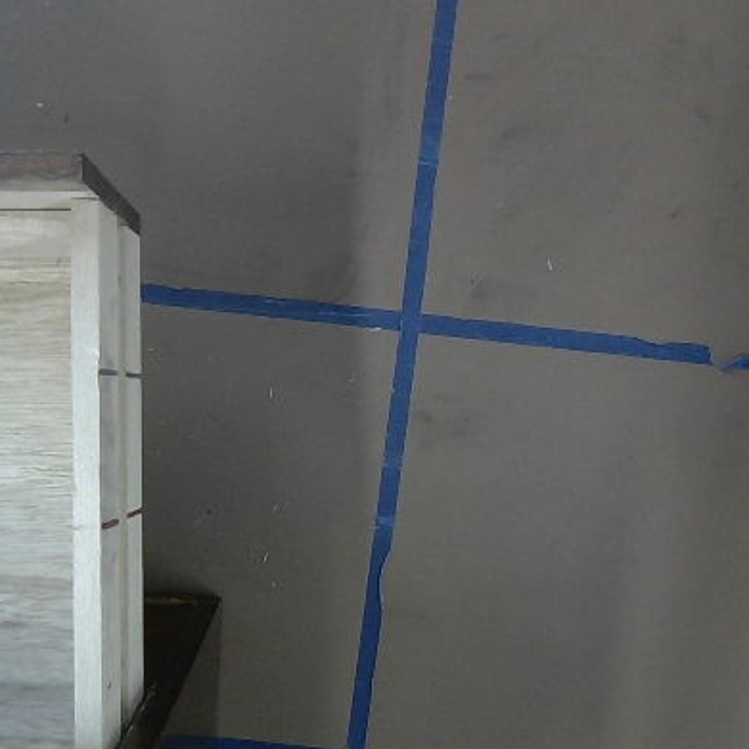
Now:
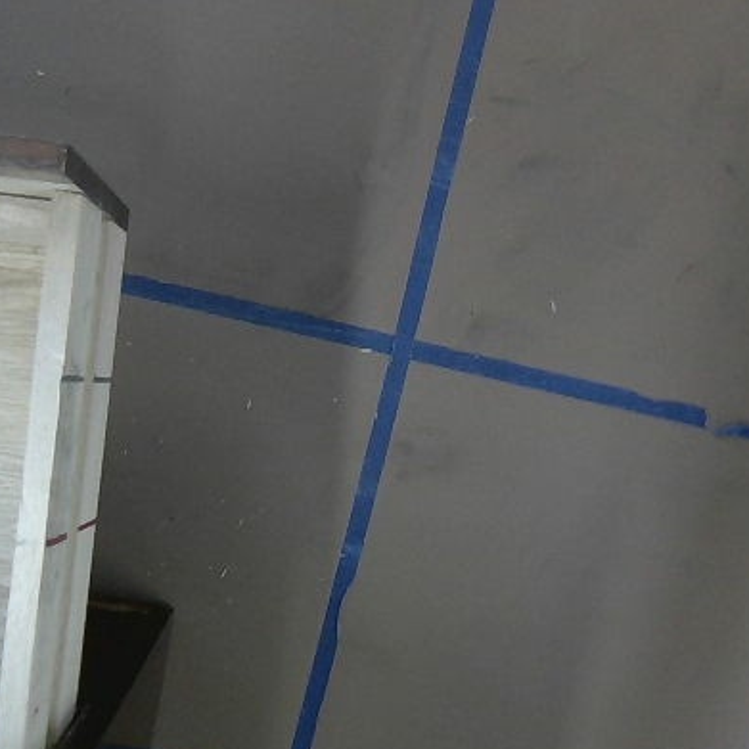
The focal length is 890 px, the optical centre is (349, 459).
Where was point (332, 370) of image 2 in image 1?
[345, 352]
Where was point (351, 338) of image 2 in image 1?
[360, 319]
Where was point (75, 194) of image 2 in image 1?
[92, 200]
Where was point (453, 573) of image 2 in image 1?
[484, 533]
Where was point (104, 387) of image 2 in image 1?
[136, 383]
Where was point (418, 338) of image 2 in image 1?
[424, 311]
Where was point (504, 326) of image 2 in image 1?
[505, 290]
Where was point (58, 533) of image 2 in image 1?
[111, 517]
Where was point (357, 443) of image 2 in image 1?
[377, 418]
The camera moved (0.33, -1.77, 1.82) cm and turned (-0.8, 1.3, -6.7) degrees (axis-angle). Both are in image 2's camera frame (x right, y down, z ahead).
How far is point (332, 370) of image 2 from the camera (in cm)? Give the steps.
Same point in image 1: (345, 352)
Lens distortion: small
With the camera's turn undone = (345, 352) rotated by (0.8, -1.3, 6.7) degrees = (338, 338)
Parallax in y = 338 - 370 = -32 px
Pixels from centre = 338 - 459 = -121 px
Depth = (focal length × move down - pixels from centre × move ahead) / parallax = (890 × (-1.77) - (-121) × 1.82) / (-32) = (-1575.3 - (-220.22)) / (-32) = -1355.08 / (-32) = 42.3 cm
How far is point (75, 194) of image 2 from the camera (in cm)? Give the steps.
Same point in image 1: (92, 200)
Lens distortion: small
With the camera's turn undone = (92, 200) rotated by (0.8, -1.3, 6.7) degrees = (102, 155)
Parallax in y = 155 - 194 = -39 px
Pixels from centre = 155 - 459 = -304 px
Depth = (focal length × move down - pixels from centre × move ahead) / parallax = (890 × (-1.77) - (-304) × 1.82) / (-39) = (-1575.3 - (-553.28)) / (-39) = -1022.02 / (-39) = 26.2 cm
